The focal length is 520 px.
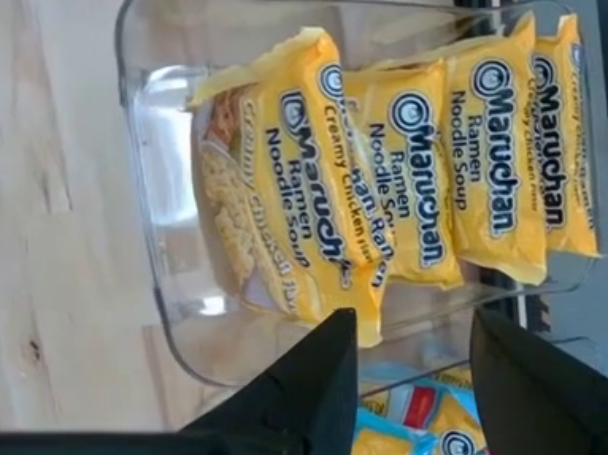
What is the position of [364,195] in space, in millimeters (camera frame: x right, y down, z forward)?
(28, -14, 231)

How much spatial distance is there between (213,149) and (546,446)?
0.241m

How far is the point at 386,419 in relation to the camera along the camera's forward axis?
0.289m

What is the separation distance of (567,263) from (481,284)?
0.328 ft

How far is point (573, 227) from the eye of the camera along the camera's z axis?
28.4 cm

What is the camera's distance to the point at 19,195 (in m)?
0.282

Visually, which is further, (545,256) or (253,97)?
(545,256)

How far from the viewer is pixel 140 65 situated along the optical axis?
30.2 cm

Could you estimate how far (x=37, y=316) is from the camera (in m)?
0.286

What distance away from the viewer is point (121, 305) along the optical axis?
11.88 inches

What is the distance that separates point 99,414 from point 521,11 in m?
0.333

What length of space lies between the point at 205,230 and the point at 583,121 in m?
0.236

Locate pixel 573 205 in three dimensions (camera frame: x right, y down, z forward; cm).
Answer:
(15.8, -1.3, 28.3)

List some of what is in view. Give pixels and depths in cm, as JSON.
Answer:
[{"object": "yellow packets", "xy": [392, 178], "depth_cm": 28.2}]

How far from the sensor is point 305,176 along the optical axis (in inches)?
9.43

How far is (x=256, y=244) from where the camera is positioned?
277mm

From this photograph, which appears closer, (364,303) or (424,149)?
(364,303)

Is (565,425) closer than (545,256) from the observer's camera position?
Yes
